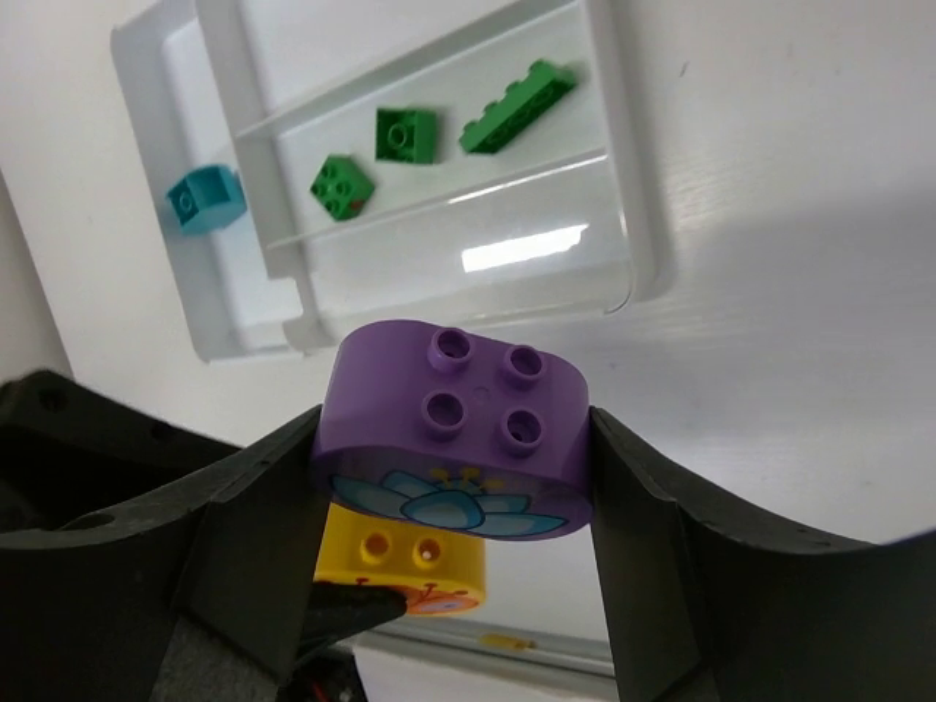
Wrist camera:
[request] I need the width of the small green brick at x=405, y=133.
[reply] 39 millimeters
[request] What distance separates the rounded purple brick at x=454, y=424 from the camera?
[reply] 114 millimeters
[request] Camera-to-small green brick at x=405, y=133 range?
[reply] 342 millimeters
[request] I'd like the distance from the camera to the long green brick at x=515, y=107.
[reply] 296 millimeters
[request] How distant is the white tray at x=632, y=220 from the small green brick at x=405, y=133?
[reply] 144 millimeters
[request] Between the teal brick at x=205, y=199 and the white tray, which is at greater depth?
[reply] The teal brick
